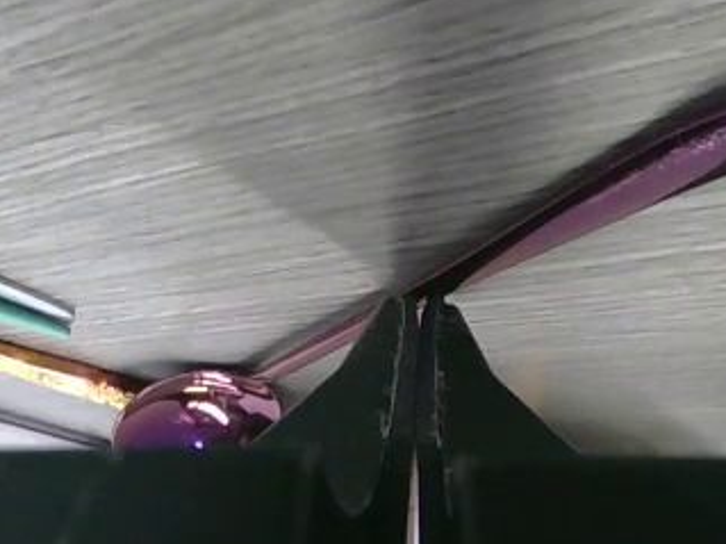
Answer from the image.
The camera's distance to pixel (78, 53) comes out to 10 centimeters.
The estimated depth of pixel (526, 292) from the camera is 15 centimeters.
The distance between the lens and pixel (347, 51) is 9 centimeters.
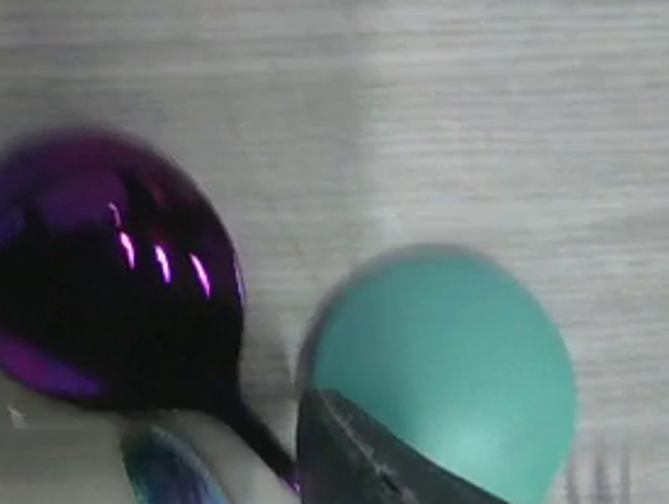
The camera's distance to pixel (147, 230) comes out to 14 centimeters.
The estimated depth of pixel (52, 164) from the camera is 14 centimeters.
The distance between the lens and pixel (222, 25) is 15 centimeters.
